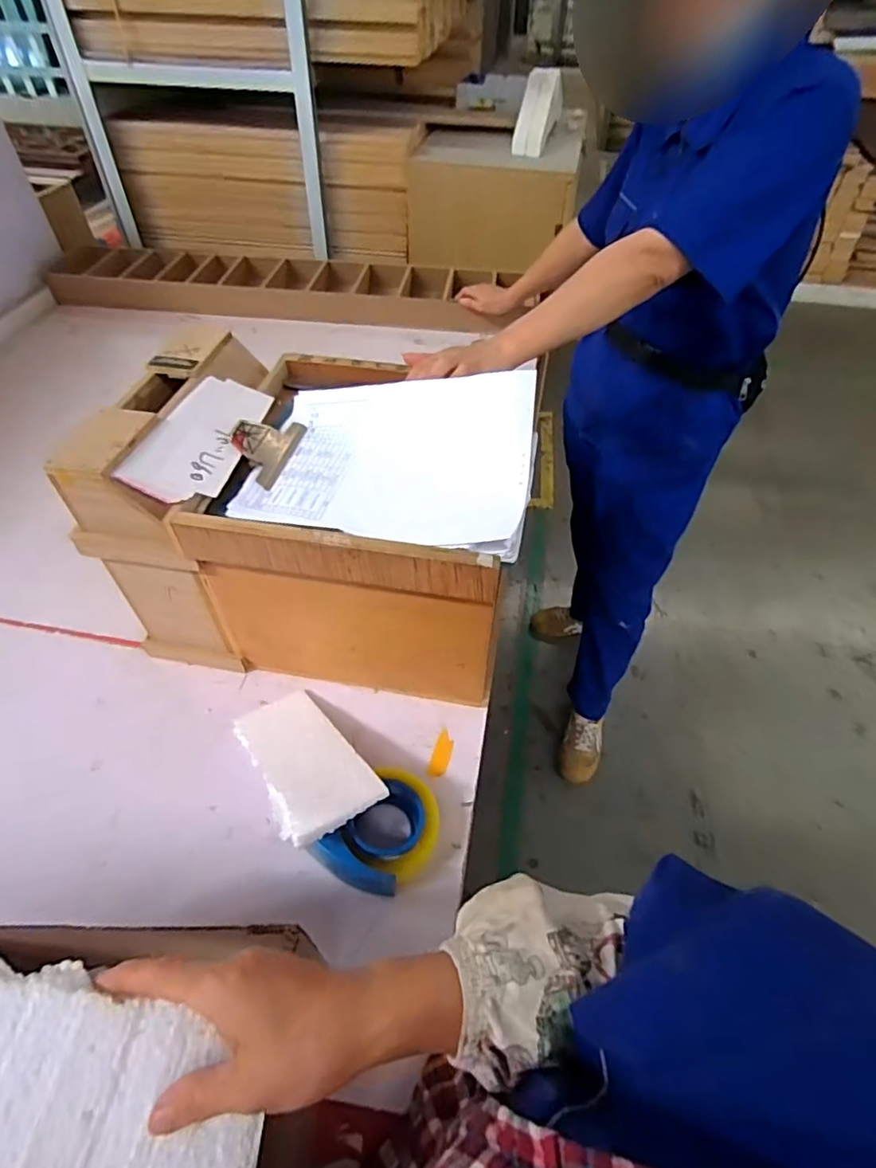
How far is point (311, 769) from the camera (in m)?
0.64
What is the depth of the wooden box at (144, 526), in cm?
75.2
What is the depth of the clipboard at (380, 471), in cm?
61.9
